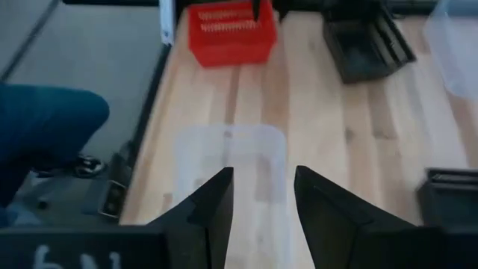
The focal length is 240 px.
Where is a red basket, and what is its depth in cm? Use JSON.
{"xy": [231, 39], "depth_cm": 47.0}
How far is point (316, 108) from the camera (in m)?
0.414
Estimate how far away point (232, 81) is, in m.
0.451
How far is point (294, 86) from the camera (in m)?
0.438
